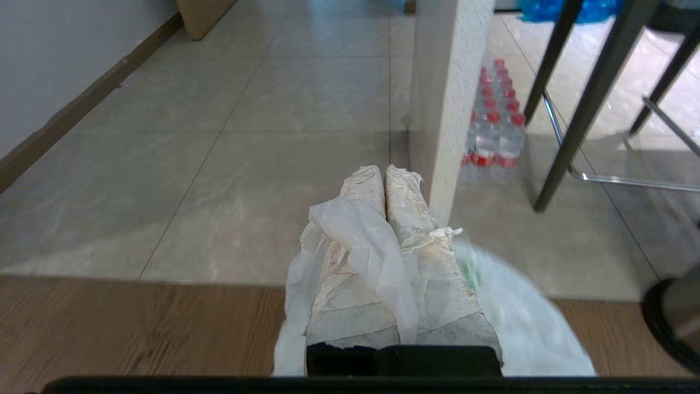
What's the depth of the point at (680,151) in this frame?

About 110.5 cm

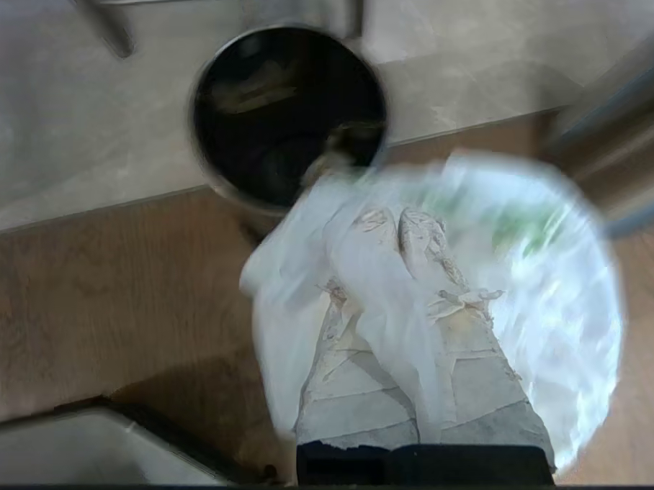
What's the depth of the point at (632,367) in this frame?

About 67.7 cm

